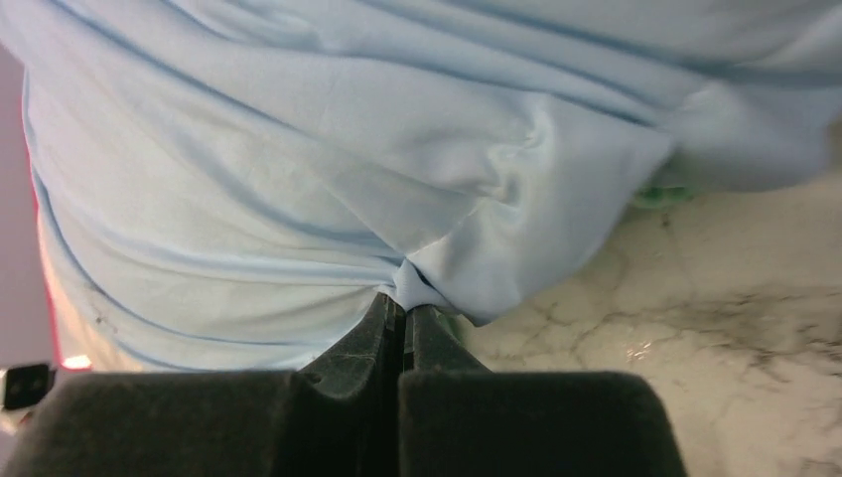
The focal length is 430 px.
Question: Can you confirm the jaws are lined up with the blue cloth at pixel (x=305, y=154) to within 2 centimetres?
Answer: no

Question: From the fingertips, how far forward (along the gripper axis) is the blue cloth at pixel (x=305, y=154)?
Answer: 0.046 metres

